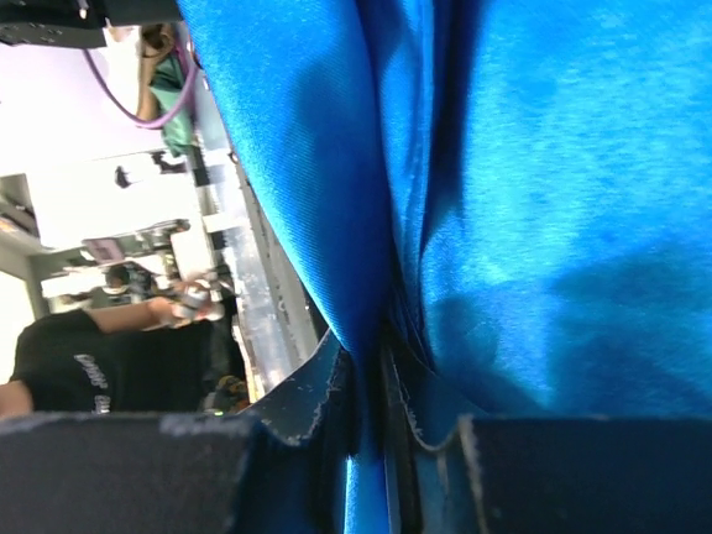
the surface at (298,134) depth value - 4.2 inches
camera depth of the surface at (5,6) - 11.1 inches
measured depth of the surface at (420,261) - 4.5 inches
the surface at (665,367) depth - 2.4 inches
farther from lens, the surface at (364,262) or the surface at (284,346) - the surface at (284,346)
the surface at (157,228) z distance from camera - 117.0 inches
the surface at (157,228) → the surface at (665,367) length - 125.0 inches
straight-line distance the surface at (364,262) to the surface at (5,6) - 11.7 inches
